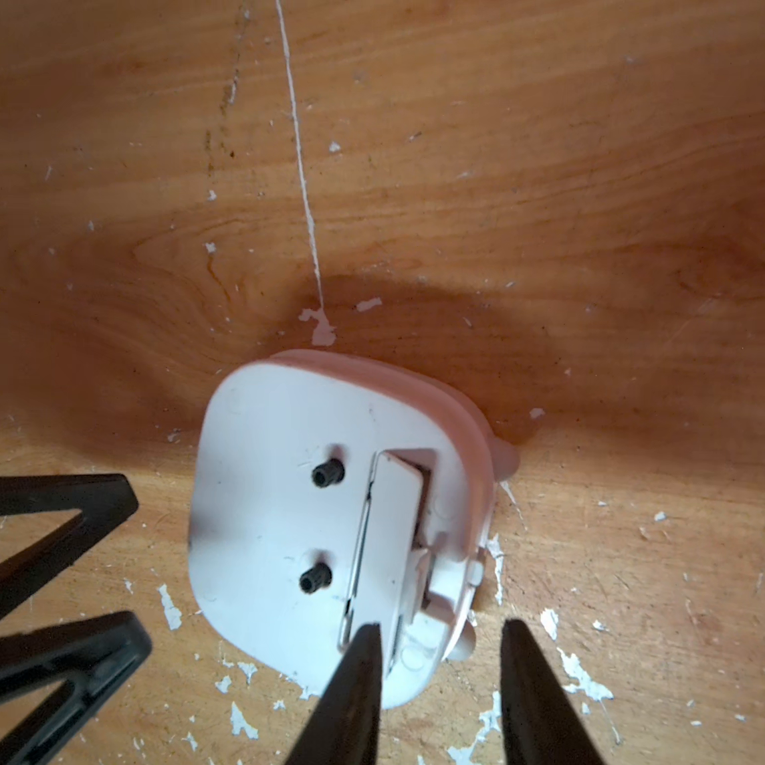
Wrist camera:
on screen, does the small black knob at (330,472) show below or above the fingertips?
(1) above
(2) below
1
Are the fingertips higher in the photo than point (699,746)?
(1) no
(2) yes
2
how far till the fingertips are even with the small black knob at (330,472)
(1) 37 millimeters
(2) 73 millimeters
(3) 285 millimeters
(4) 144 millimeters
1
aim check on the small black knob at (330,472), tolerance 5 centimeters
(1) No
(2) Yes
2
